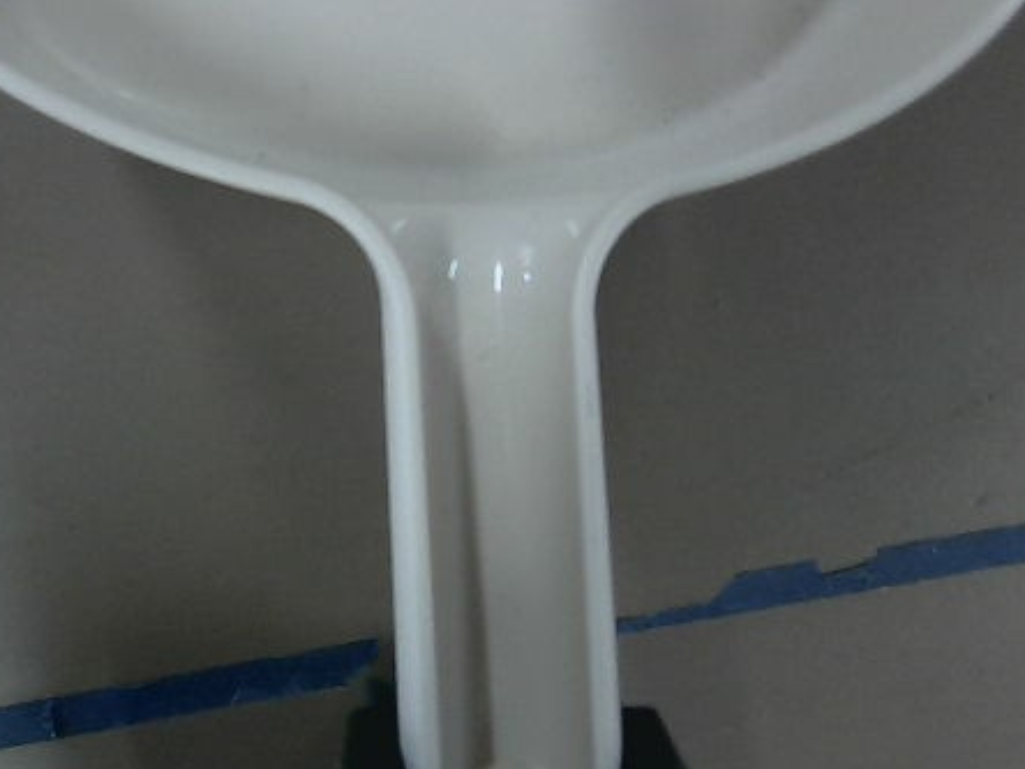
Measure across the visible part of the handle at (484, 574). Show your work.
Actual size: about 3.2 cm
Opposite edges: (395, 578), (608, 570)
Apparent size = sqrt((608 - 395)^2 + (578 - 570)^2) = 213 px
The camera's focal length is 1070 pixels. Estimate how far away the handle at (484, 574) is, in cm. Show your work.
Distance from the camera = focal length * actual size / apparent size = 1070 * 3.2 / 213 = 16.1 cm
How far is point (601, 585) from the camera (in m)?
0.158
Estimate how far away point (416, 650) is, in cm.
16.1
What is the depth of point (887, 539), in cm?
27.2
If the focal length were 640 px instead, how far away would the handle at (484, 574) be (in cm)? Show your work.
Distance from the camera = focal length * actual size / apparent size = 640 * 3.2 / 213 = 9.6 cm
